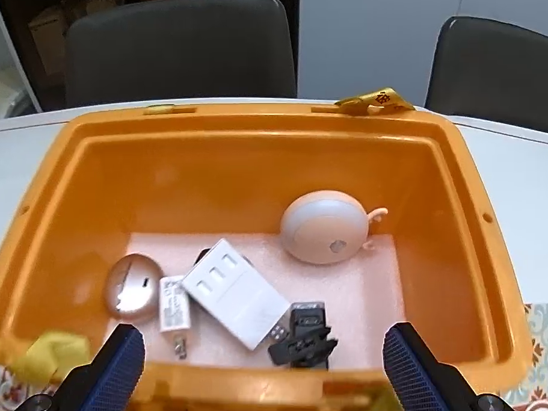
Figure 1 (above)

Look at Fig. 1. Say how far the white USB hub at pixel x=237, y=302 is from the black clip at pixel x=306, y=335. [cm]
They're about 5.7 centimetres apart.

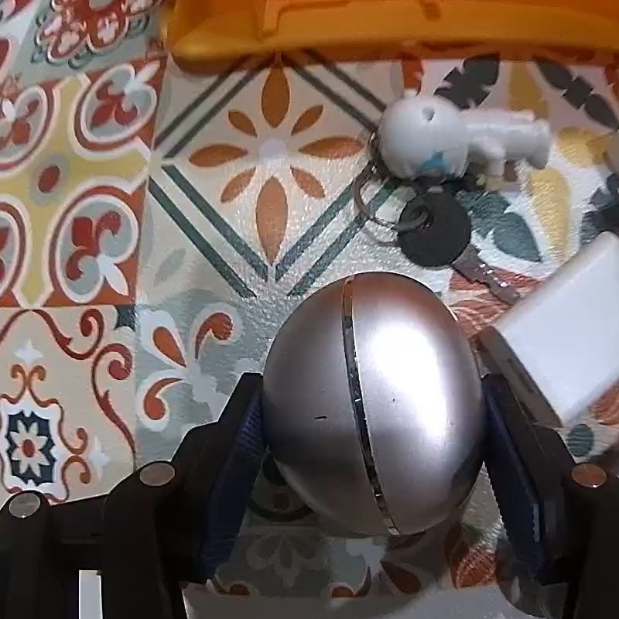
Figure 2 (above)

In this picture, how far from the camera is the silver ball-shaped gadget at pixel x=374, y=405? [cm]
Roughly 9.3 centimetres.

